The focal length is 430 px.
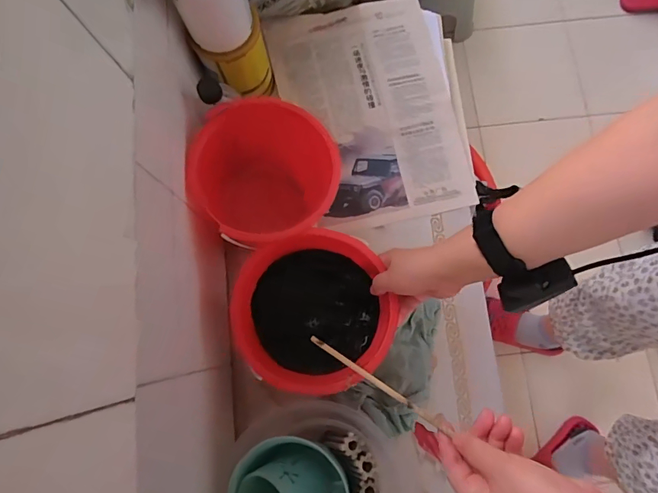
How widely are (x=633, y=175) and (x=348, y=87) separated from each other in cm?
50.2

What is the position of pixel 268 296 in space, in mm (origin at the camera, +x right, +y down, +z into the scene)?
(-79, 65, 559)

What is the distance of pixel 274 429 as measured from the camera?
0.57 m

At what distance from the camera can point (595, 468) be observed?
0.86 meters

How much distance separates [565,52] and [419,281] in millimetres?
1169

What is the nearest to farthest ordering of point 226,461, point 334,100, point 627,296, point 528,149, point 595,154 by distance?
1. point 595,154
2. point 226,461
3. point 627,296
4. point 334,100
5. point 528,149

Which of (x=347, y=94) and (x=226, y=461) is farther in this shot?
(x=347, y=94)

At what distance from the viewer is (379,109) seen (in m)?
0.71

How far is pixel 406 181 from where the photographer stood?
697 millimetres

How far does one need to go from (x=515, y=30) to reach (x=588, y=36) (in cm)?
21.7

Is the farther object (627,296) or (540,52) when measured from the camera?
(540,52)

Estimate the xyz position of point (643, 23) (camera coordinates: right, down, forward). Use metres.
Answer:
(0.926, -0.657, 1.259)

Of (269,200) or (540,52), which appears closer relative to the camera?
(269,200)

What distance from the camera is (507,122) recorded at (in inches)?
47.46

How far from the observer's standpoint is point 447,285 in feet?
1.48

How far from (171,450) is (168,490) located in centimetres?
4.3

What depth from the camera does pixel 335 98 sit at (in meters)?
0.70

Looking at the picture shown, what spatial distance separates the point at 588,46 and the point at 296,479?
1400 mm

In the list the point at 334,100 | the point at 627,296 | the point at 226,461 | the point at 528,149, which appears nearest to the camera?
the point at 226,461

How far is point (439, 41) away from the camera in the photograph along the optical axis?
75.7 cm

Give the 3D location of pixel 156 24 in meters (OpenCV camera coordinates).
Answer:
(-0.205, -0.266, 0.510)

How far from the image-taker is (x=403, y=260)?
0.48 m

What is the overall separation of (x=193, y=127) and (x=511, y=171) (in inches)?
34.64
